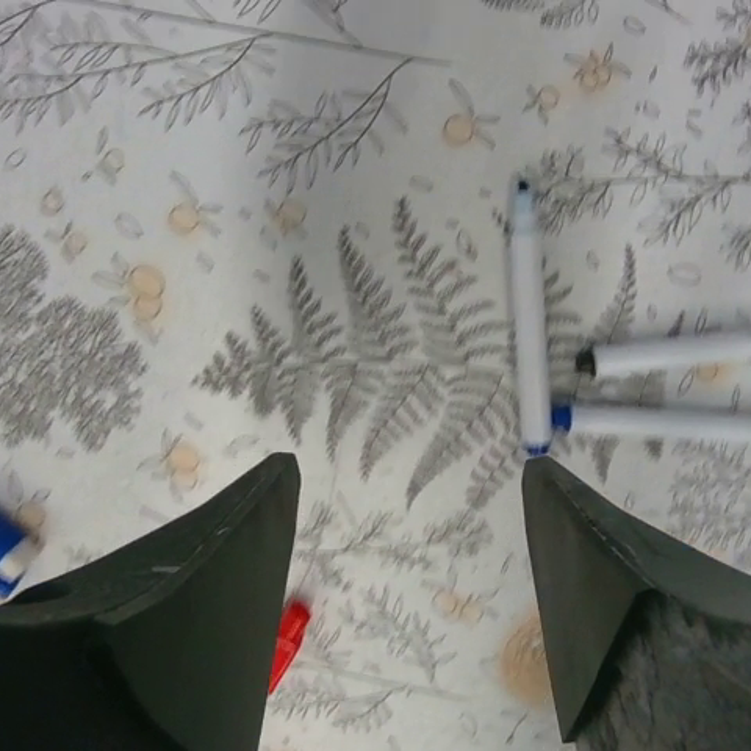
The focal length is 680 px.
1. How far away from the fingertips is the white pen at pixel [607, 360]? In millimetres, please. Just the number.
90
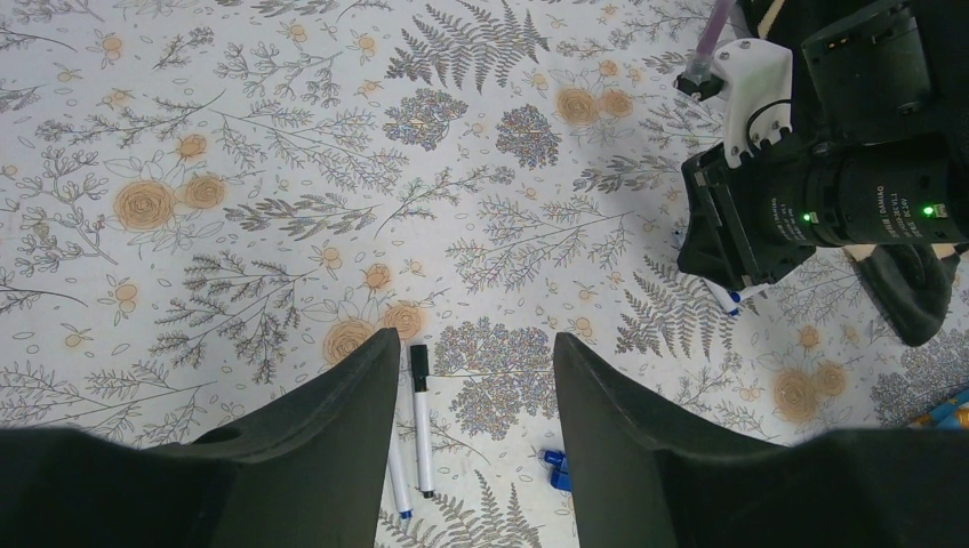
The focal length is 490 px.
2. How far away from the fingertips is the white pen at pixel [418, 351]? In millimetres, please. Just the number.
210
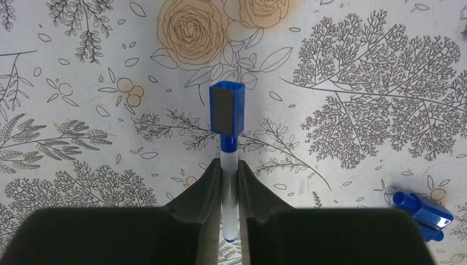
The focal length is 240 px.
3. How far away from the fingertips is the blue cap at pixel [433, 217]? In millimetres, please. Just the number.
130
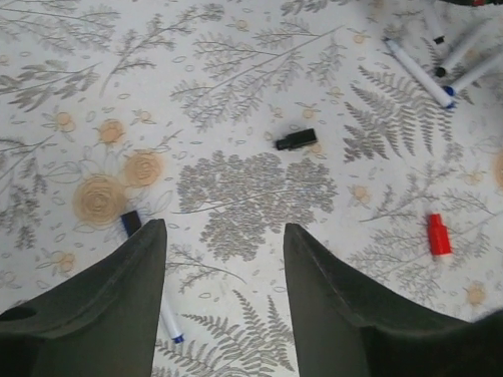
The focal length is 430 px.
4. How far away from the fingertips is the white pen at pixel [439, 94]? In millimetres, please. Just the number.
313
